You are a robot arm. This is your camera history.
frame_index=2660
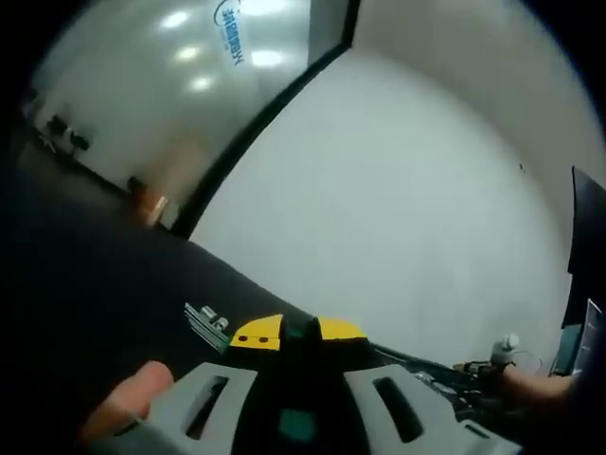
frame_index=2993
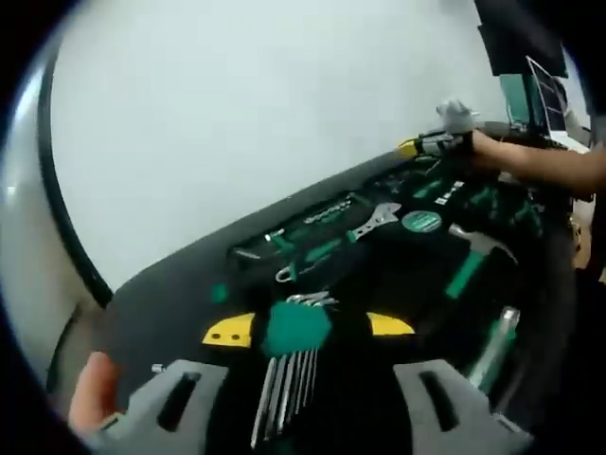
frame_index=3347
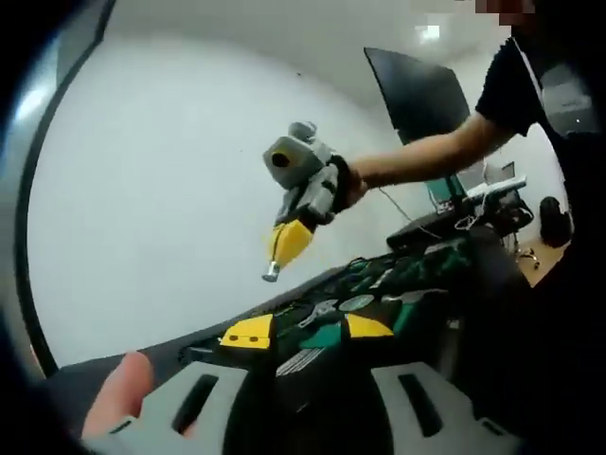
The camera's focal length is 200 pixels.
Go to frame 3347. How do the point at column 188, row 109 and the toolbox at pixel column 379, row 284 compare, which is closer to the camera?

The toolbox at pixel column 379, row 284

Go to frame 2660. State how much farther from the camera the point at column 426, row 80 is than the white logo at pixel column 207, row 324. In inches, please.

29.1 inches

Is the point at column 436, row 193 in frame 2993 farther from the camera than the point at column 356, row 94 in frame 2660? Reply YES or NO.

NO

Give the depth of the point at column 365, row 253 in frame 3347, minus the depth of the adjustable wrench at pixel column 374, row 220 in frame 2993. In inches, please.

34.5 inches

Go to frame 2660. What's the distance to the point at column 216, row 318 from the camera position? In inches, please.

8.4 inches

